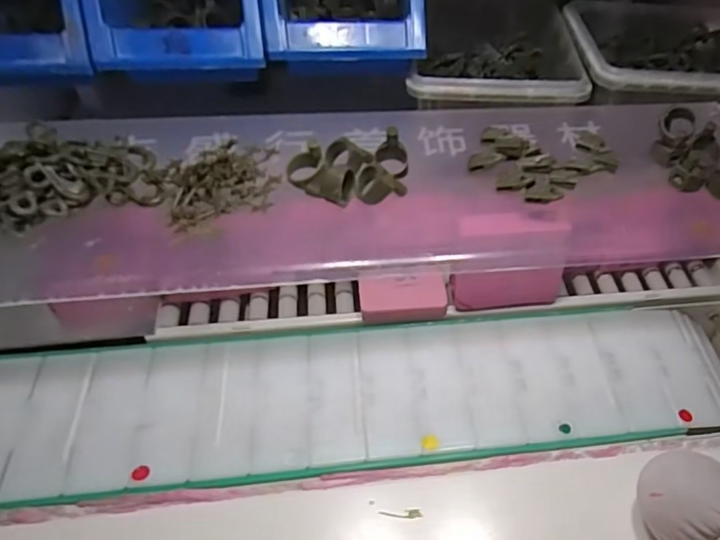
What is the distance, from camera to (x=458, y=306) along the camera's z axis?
0.473m

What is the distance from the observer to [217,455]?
390 millimetres

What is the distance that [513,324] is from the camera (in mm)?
453

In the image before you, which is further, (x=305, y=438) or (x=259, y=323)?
(x=259, y=323)

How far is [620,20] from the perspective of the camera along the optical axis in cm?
62.5

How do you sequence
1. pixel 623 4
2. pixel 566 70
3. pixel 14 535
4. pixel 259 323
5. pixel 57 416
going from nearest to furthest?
pixel 14 535, pixel 57 416, pixel 259 323, pixel 566 70, pixel 623 4

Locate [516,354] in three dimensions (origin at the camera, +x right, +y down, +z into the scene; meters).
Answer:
(0.123, 0.067, 0.429)

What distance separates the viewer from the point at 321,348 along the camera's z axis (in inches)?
17.69

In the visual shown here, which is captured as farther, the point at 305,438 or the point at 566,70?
the point at 566,70

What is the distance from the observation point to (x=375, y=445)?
0.387 m

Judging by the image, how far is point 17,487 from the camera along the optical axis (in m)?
0.388

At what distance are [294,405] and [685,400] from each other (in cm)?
29.2

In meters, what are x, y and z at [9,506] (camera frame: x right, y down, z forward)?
(-0.216, 0.151, 0.382)

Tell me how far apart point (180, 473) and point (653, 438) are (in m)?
0.331

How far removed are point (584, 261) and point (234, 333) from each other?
303mm

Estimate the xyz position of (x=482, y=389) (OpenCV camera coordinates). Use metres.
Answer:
(0.092, 0.090, 0.410)

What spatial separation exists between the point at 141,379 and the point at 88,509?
0.095 metres

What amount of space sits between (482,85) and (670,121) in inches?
6.28

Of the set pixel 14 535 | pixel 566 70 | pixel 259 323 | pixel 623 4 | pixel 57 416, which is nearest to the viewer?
pixel 14 535

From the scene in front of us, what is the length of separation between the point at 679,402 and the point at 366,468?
239 millimetres

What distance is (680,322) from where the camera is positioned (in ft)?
1.475

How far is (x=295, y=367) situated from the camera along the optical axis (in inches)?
17.22

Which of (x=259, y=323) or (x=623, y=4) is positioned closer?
(x=259, y=323)
